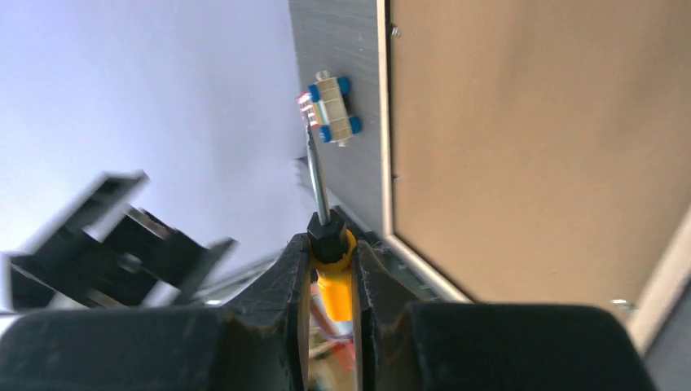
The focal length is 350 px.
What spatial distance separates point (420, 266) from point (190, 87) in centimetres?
55.6

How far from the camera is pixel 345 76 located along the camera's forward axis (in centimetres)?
54.8

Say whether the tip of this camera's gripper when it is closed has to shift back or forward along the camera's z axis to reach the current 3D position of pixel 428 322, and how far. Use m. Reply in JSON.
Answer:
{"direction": "back", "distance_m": 0.116}

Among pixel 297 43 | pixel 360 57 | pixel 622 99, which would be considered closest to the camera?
pixel 622 99

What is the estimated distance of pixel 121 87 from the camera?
2.096ft

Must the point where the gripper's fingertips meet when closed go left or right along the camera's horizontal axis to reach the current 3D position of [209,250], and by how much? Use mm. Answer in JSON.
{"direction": "left", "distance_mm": 130}

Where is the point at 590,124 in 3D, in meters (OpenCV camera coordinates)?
(0.177, -0.054, 0.248)

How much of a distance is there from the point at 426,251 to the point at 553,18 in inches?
13.13

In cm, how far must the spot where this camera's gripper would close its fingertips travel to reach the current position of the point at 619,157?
21.8

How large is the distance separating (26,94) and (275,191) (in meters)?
0.516

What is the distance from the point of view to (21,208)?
0.659 meters

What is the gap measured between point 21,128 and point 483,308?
807mm

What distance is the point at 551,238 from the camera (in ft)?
1.034

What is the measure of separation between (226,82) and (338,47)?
0.983 ft

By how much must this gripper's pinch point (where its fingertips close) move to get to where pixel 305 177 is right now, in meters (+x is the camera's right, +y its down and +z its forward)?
(-0.090, -0.077, 0.764)

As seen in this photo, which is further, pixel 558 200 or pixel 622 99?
pixel 558 200

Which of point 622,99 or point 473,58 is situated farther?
point 473,58

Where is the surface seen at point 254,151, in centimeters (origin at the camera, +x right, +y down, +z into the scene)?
(-20.7, -11.5, 84.1)

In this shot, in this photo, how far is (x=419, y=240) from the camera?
1.696ft

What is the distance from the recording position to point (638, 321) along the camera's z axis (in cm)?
25.9

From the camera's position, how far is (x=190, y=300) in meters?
0.327

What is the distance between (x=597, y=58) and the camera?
0.229m

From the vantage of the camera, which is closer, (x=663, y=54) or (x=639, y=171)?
(x=663, y=54)

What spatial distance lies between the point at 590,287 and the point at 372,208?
373mm

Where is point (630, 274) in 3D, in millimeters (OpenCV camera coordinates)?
(218, 57, 263)

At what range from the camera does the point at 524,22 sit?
0.866 ft

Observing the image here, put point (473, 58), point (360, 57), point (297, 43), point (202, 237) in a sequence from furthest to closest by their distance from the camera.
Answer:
point (202, 237) → point (297, 43) → point (360, 57) → point (473, 58)
